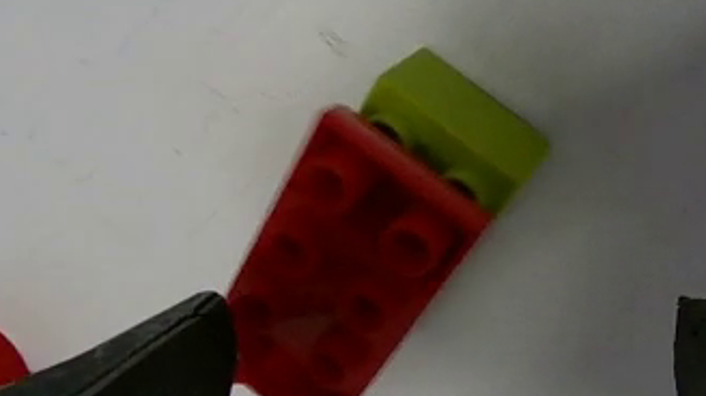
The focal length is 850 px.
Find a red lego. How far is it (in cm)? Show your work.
Pixel: (364, 233)
Edges: (264, 227), (405, 332)
Size in pixels = √((405 − 264)² + (332 − 227)²) = 176 px
Physical size ≈ 3.1 cm
Distance from the camera = focal length × physical size ÷ size in pixels = 850 × 3.1 ÷ 176 = 15.0 cm
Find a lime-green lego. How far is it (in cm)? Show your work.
Pixel: (422, 100)
Edges: (385, 73), (525, 180)
Size in pixels = √((525 − 385)² + (180 − 73)²) = 176 px
Physical size ≈ 3.1 cm
Distance from the camera = focal length × physical size ÷ size in pixels = 850 × 3.1 ÷ 176 = 15.0 cm
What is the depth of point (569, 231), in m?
0.17
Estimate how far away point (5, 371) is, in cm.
24.3
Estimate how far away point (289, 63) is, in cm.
17.1
